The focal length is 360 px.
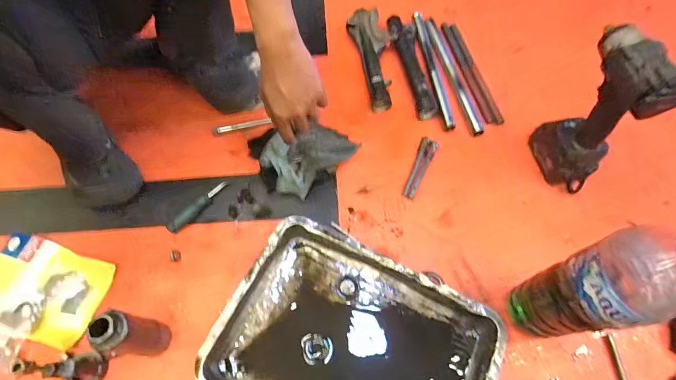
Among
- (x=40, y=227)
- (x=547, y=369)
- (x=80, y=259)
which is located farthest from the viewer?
(x=40, y=227)

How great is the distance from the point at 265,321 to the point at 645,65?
2.125 ft

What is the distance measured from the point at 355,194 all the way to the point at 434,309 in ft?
0.800

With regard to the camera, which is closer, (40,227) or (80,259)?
(80,259)

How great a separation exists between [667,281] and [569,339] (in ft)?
0.741

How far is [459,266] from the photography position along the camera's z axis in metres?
0.621

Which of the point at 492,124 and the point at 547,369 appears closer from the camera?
the point at 547,369

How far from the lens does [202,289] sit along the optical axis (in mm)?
607

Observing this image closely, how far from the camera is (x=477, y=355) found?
1.741 ft

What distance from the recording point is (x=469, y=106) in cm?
78.2

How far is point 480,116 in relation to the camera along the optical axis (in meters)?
0.769

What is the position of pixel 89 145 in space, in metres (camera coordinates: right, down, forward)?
(-0.448, -0.080, 0.640)

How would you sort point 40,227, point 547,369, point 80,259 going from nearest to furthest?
1. point 547,369
2. point 80,259
3. point 40,227

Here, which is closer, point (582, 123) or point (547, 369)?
point (547, 369)

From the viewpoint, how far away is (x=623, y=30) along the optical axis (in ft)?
1.796

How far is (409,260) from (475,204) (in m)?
0.170

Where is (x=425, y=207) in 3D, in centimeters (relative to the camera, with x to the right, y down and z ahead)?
(16.1, 3.2, 67.2)

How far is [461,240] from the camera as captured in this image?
64.5 cm

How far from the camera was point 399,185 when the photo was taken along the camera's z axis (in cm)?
69.0

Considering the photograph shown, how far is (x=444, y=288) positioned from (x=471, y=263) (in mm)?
95

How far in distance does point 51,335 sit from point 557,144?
928mm

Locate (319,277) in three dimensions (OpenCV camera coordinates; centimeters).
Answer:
(-3.1, 14.7, 60.2)

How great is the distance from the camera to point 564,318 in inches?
18.25
